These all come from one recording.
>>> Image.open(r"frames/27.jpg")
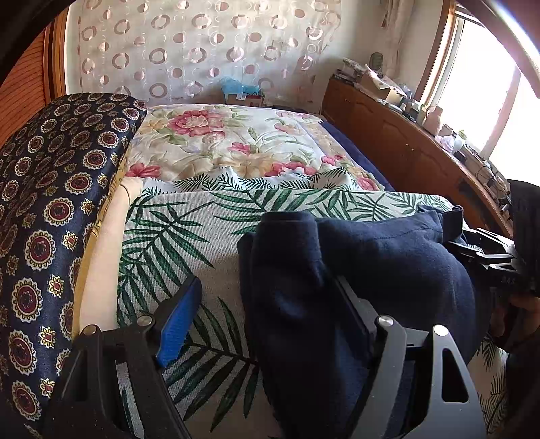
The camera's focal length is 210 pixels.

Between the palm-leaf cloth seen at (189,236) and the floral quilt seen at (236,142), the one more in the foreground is the palm-leaf cloth.
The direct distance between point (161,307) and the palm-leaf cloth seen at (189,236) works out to 66 mm.
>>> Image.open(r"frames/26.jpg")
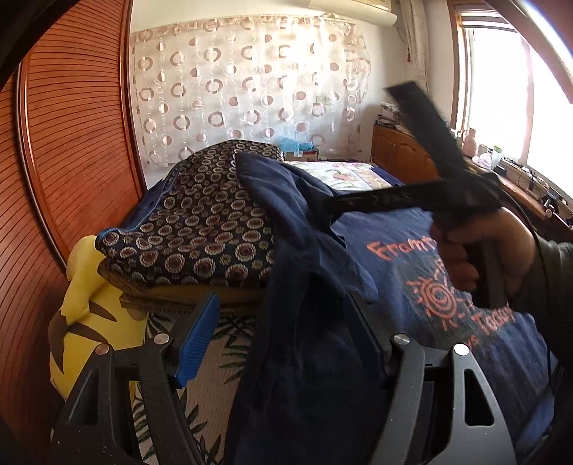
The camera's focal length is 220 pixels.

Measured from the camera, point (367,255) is 255 mm away.
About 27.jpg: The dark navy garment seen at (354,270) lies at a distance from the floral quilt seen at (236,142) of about 730 mm.
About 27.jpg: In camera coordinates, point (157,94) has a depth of 1287 mm.
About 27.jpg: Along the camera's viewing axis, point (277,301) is 100 mm out.
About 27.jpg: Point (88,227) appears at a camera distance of 71 mm.
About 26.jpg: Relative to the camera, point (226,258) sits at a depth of 153 mm.
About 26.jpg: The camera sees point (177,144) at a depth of 1737 mm.
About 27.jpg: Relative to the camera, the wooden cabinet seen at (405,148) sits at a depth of 1079 mm.
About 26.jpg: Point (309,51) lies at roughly 1412 mm from the camera.
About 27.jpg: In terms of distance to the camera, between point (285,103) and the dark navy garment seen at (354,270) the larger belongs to point (285,103).
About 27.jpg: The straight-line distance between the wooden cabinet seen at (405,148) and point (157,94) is 1909 mm.
